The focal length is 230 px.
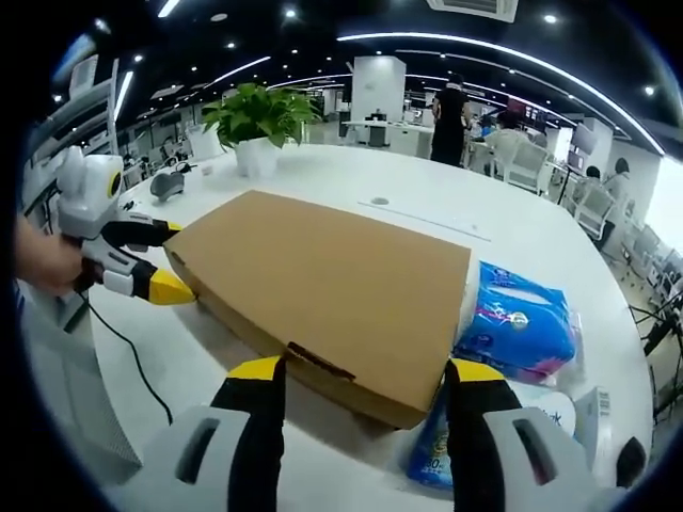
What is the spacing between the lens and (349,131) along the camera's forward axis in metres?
4.185

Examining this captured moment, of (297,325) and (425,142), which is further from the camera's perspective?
(425,142)

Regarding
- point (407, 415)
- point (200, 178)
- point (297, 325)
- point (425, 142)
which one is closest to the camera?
point (407, 415)

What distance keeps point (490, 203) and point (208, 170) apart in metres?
1.043

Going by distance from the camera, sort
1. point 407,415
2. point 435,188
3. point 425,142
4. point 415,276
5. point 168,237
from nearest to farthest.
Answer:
point 407,415, point 415,276, point 168,237, point 435,188, point 425,142

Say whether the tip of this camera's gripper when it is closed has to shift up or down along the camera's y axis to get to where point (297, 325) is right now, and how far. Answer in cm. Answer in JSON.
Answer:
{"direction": "up", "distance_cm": 2.0}

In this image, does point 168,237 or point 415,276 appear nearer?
point 415,276

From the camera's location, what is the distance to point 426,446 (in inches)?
4.42

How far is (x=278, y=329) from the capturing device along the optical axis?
11.3 centimetres

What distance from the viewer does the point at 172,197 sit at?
54.9 cm

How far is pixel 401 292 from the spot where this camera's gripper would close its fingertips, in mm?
40

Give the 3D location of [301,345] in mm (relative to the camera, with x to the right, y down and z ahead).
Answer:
(-29, 43, 106)

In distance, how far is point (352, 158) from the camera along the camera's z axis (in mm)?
821

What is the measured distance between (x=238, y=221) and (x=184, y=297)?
0.315 feet

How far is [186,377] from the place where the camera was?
0.515ft

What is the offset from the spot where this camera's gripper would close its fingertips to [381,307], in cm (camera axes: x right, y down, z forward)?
(0.2, -2.8, 0.0)

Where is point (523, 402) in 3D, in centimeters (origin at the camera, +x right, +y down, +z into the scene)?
(16.7, 14.5, 14.8)

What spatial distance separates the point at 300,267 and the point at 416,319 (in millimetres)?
86

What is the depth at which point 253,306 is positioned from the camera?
0.408 ft

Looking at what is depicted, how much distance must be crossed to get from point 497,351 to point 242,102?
2.595 feet

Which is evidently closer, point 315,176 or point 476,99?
point 315,176

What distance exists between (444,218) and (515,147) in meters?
1.908

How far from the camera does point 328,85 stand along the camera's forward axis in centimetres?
490.3

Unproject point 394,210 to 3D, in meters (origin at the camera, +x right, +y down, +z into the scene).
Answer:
(0.072, -0.103, 0.455)

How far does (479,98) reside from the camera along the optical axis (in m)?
4.282

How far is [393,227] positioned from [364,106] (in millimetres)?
5686

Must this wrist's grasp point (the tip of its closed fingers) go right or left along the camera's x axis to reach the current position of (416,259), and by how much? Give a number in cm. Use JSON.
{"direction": "right", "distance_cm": 3.1}
